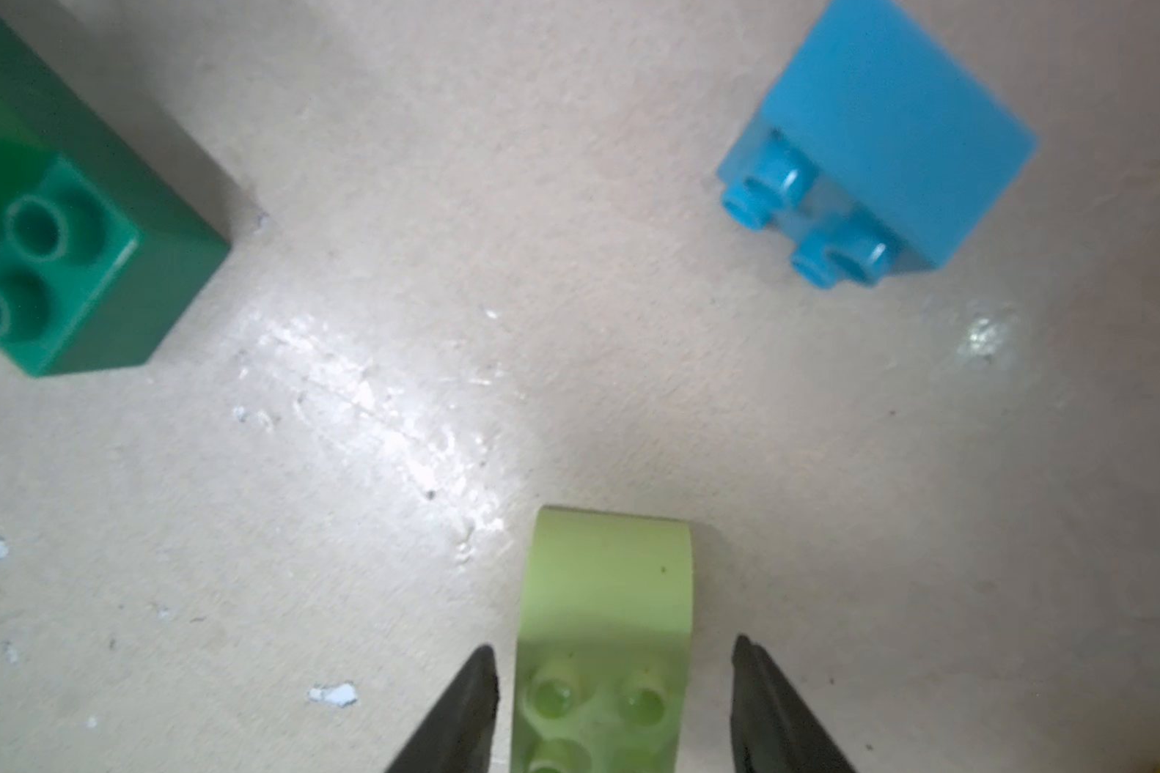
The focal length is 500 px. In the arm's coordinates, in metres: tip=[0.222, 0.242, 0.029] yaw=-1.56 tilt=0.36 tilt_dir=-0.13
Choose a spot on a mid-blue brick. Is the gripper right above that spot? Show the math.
Mid-blue brick: pixel (877, 152)
Where the gripper would land: (620, 688)
Error right in the image ~ 0.031 m
Error up in the image ~ 0.085 m
Image right, in the arm's axes = (cos(yaw), sin(yaw)) = (cos(-1.56), sin(-1.56)) = (0.011, -1.000)
Image up, in the arm's axes = (-sin(yaw), cos(yaw)) = (1.000, 0.011)
Move = error right * image right + error up * image up = 0.031 * (0.011, -1.000) + 0.085 * (1.000, 0.011) = (0.085, -0.030) m
Goal = tip + move = (0.222, 0.242) + (0.085, -0.030) = (0.307, 0.212) m
Distance to move = sqrt(0.085**2 + (-0.030)**2) = 0.090 m
Lined up (within 0.02 m)? 0.090 >= 0.02, so no
